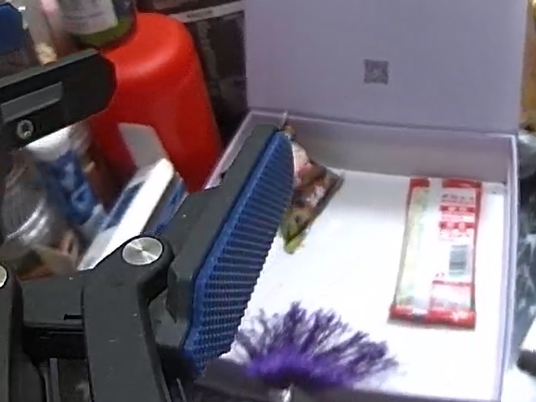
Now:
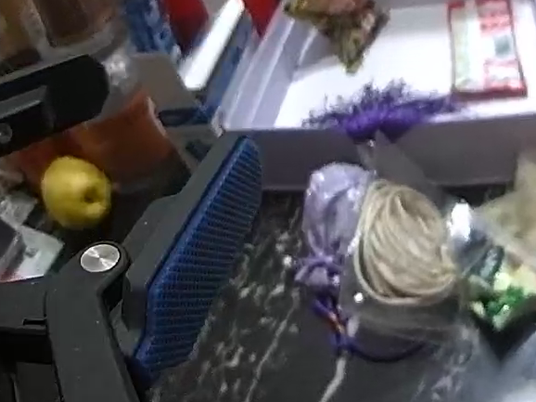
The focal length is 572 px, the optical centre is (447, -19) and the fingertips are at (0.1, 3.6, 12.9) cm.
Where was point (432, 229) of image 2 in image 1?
out of view
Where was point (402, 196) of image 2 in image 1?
out of view
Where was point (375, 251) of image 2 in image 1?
out of view
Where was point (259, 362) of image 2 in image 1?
out of view
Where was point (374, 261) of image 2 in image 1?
out of view
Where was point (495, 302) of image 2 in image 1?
out of view
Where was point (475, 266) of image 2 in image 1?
out of view
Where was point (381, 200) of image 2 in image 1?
out of view
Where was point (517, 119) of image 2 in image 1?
[444, 401]
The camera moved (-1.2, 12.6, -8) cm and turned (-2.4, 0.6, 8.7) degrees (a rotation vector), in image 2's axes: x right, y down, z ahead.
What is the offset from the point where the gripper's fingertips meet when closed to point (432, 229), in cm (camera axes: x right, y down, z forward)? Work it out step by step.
Match in image 1: out of view, so can't triangulate
Depth by eye ≈ 29.6 cm
Right of the camera ≈ -0.9 cm
Down from the camera ≈ 13.7 cm
From the fingertips = (right, down, depth) − fingertips = (-0.9, 13.7, 29.6) − (0.1, 3.6, 12.9) = (-1.0, 10.1, 16.7) cm
Between the fingers? no
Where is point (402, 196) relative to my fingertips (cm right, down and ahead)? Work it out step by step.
Match in image 1: out of view, so can't triangulate
Depth by eye ≈ 30.1 cm
Right of the camera ≈ -2.5 cm
Down from the camera ≈ 11.9 cm
From the fingertips = (right, down, depth) − fingertips = (-2.5, 11.9, 30.1) − (0.1, 3.6, 12.9) = (-2.6, 8.3, 17.2) cm
Between the fingers? no
